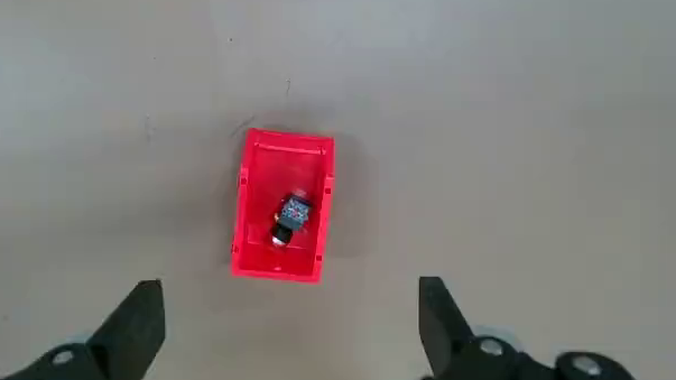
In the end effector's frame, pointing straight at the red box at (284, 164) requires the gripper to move down.
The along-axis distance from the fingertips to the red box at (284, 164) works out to 42.5 cm.
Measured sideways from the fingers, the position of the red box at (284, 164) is 3.9 cm to the left.
